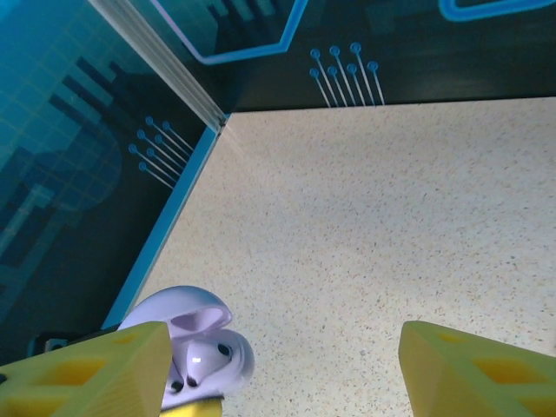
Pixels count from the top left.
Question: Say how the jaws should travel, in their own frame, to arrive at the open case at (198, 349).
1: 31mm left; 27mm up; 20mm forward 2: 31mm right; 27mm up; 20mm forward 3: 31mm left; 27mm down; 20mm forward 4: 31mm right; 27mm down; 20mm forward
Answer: 3: 31mm left; 27mm down; 20mm forward

